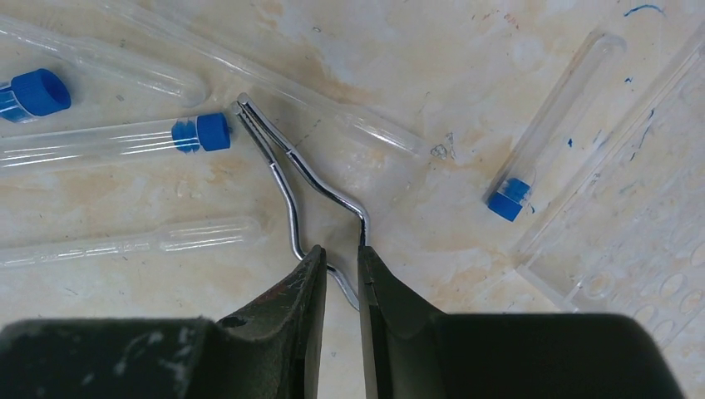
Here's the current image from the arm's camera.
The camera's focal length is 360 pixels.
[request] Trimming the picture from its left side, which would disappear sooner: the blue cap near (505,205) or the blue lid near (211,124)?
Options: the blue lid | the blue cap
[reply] the blue lid
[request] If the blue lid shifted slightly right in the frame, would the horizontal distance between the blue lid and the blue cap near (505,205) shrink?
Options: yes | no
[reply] yes
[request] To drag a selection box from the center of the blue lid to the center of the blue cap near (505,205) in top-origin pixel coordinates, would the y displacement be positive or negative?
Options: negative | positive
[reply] positive
